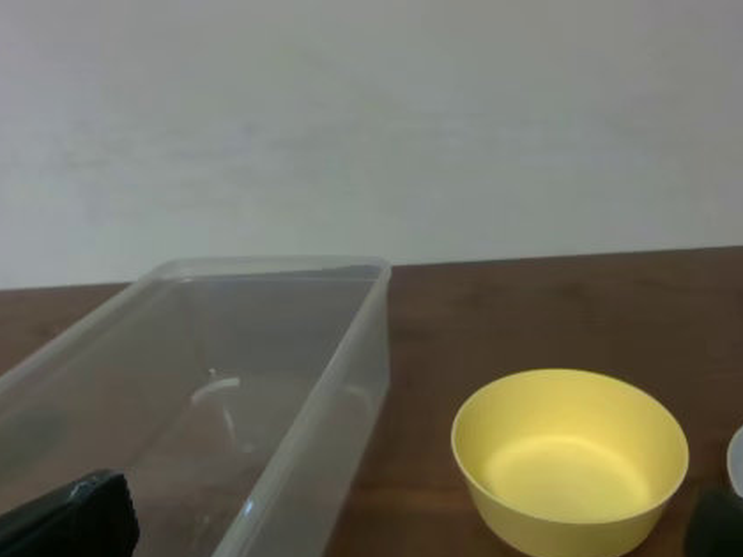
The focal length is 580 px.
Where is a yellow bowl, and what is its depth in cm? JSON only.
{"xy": [570, 442], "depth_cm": 35.6}
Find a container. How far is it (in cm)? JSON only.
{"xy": [207, 388], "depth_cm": 45.9}
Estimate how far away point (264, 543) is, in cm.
22.7
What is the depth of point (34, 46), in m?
0.54
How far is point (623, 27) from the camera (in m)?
0.48
